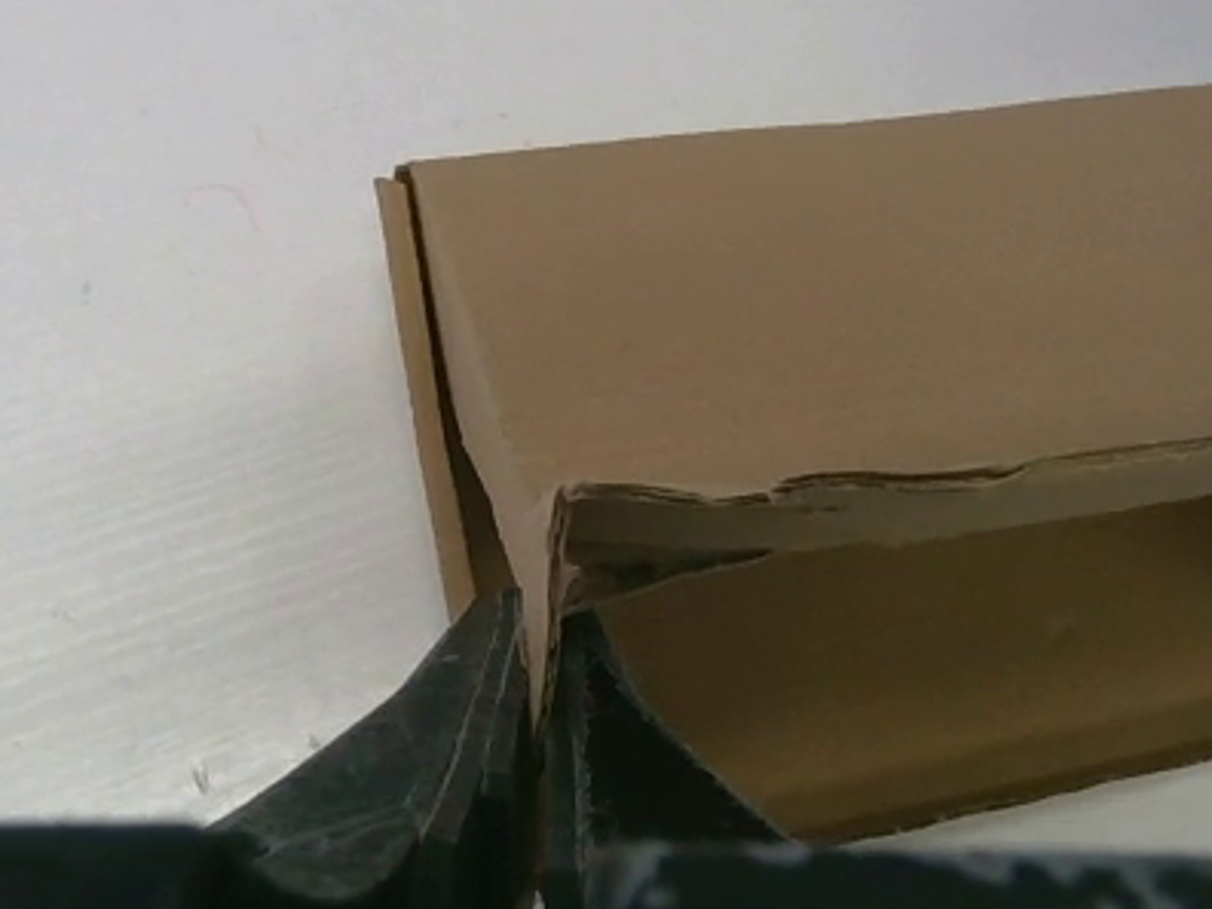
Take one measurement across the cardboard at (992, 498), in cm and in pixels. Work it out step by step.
True span ≈ 13.3 cm
Opposite edges: (956, 113), (1021, 795)
Span in pixels = √((1021 - 956)² + (795 - 113)²) = 685 px
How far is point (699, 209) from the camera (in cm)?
20.4
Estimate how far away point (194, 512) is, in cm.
22.9
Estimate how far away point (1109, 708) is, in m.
0.232
